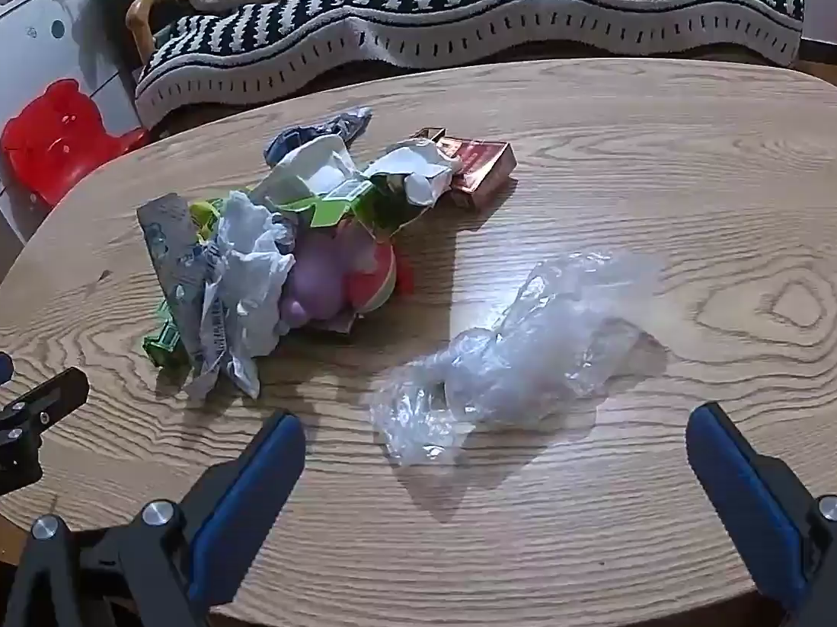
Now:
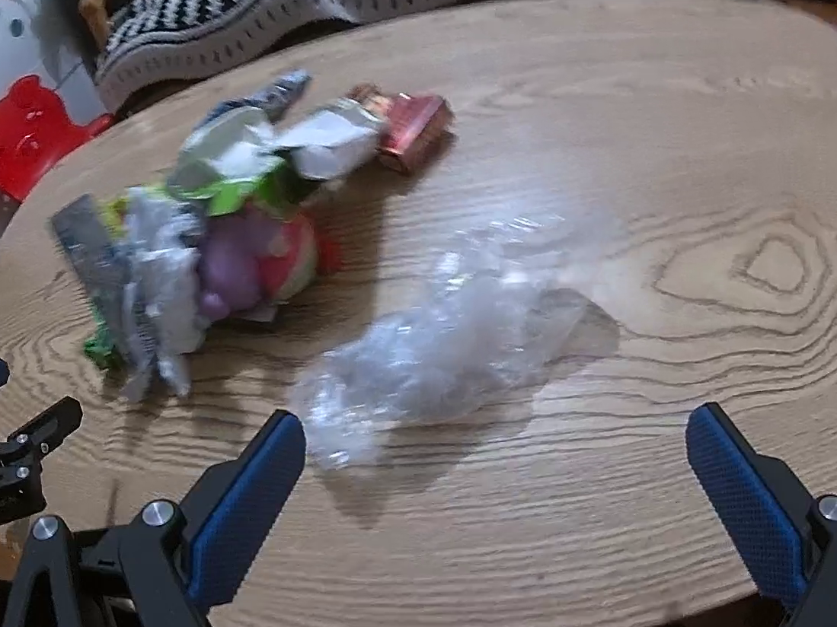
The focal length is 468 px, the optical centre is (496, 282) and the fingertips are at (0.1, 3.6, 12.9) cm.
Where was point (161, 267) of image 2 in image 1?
[258, 269]
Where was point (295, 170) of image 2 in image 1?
[398, 194]
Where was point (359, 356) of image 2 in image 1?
[454, 362]
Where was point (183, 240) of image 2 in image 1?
[277, 247]
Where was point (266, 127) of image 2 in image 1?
[346, 154]
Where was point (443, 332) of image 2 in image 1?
[530, 344]
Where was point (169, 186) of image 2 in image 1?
[260, 197]
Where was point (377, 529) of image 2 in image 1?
[452, 523]
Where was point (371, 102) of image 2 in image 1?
[440, 143]
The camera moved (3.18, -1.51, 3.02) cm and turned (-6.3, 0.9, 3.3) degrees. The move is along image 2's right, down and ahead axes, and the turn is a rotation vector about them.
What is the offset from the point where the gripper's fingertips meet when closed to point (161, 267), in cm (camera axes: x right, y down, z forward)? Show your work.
Match in image 1: (258, 269)
Lens distortion: too large to triangulate
Estimated depth ≈ 17.1 cm
Right of the camera ≈ -15.1 cm
Down from the camera ≈ -0.7 cm
Offset = (right, down, depth) − fingertips = (-15.1, -0.7, 17.1) − (0.1, 3.6, 12.9) = (-15.2, -4.3, 4.2) cm
If I closed now, would that point be between the fingertips? no
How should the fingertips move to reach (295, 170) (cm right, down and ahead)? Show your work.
Match in image 1: (398, 194)
Lens distortion: too large to triangulate
Estimated depth ≈ 18.9 cm
Right of the camera ≈ -8.9 cm
Down from the camera ≈ -5.0 cm
Offset = (right, down, depth) − fingertips = (-8.9, -5.0, 18.9) − (0.1, 3.6, 12.9) = (-9.0, -8.6, 6.0) cm
If I closed now, would that point be between the fingertips? no
